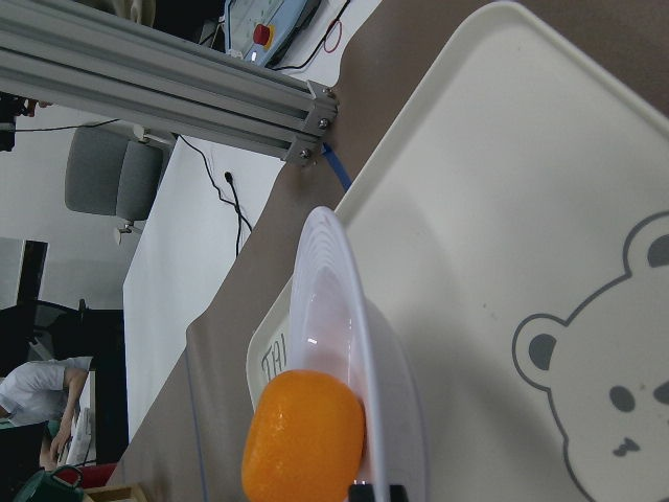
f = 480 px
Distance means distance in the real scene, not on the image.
How far does point [397, 38] sit from point [178, 306]? Roughly is fine. Spell it out. -> Eighty-seven centimetres
How far does point [628, 409] sit from point [571, 267]? Roughly is fine. Spell it out. -> Six centimetres
How far does point [454, 253] sit from point [506, 24]? Roughly is fine. Spell it out. -> Thirteen centimetres
Need to know if point [571, 267] is further from the camera than point [397, 38]. -> No
